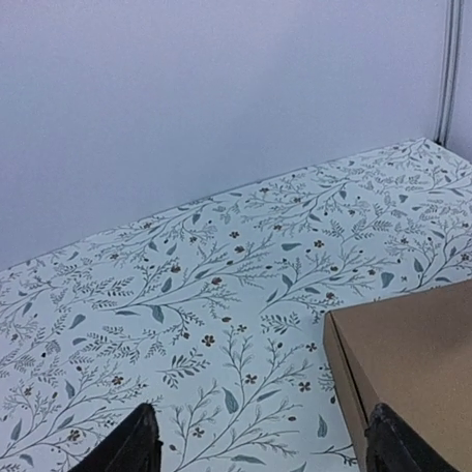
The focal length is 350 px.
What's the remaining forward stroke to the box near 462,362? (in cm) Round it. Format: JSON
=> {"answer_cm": 13}
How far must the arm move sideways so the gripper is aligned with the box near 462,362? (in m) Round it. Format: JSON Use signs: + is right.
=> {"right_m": 0.18}
